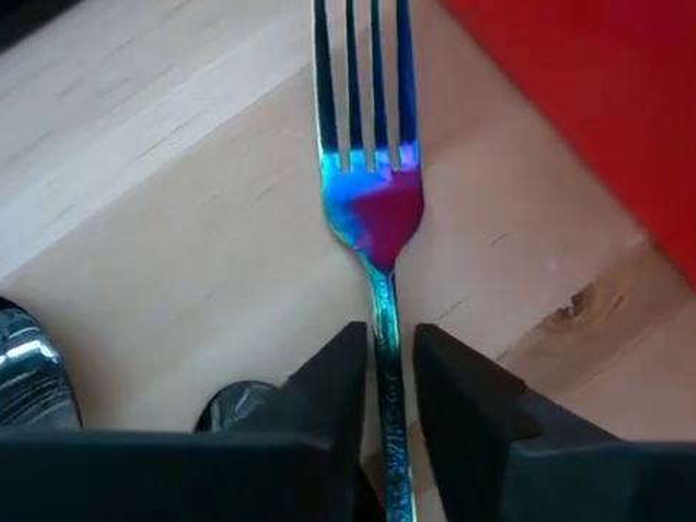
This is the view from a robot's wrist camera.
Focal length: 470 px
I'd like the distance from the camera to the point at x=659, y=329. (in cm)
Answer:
That's 10.8 cm.
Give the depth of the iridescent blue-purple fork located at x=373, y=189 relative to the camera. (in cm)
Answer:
Roughly 10.5 cm from the viewpoint.
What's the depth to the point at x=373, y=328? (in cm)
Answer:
Maybe 10.9 cm.
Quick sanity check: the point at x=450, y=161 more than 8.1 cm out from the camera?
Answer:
Yes.
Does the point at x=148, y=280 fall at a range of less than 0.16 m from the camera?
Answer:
Yes.
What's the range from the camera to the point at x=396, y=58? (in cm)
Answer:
Roughly 11.3 cm from the viewpoint.
